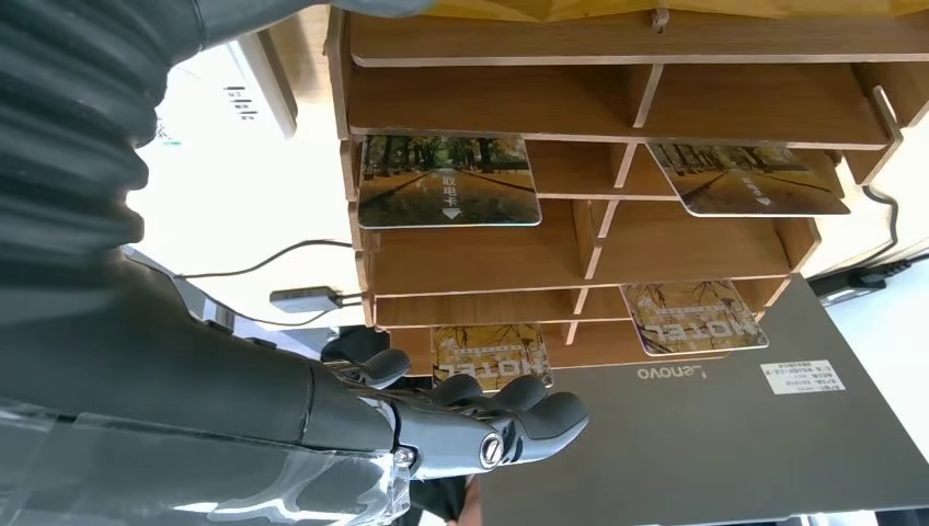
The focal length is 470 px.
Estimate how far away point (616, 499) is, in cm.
34.3
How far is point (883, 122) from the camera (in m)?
0.171
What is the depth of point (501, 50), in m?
0.138
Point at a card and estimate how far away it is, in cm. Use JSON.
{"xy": [439, 181], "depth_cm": 14.3}
